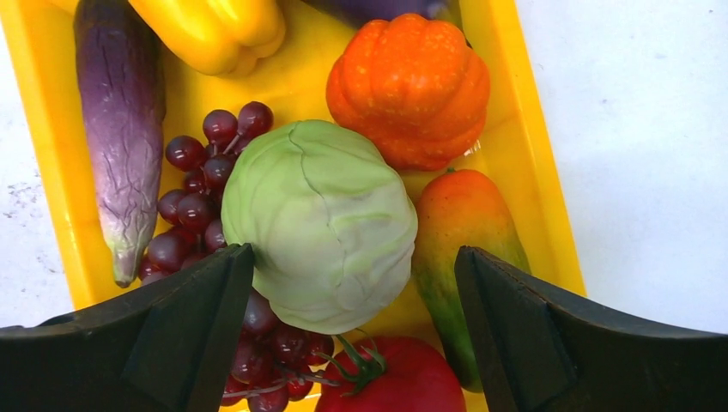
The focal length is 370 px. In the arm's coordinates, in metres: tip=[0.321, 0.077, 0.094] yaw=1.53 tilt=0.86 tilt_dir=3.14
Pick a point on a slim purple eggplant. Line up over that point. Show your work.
Slim purple eggplant: at (119, 75)
Going straight down, the gripper lands at: (353, 251)
Offset right in the image ~ -0.127 m
Offset up in the image ~ 0.087 m
Image right, in the arm's axes = (cos(yaw), sin(yaw)) = (cos(1.53), sin(1.53)) = (0.041, 0.999)
Image up, in the arm's axes = (-sin(yaw), cos(yaw)) = (-0.999, 0.041)
Move = offset right * image right + offset up * image up = -0.127 * (0.041, 0.999) + 0.087 * (-0.999, 0.041) = (-0.092, -0.123) m
Goal = tip + move = (0.321, 0.077) + (-0.092, -0.123) = (0.229, -0.046) m
Length of the move = sqrt((-0.092)**2 + (-0.123)**2) = 0.154 m
Lined up already (within 0.02 m)? 0.154 >= 0.02, so no
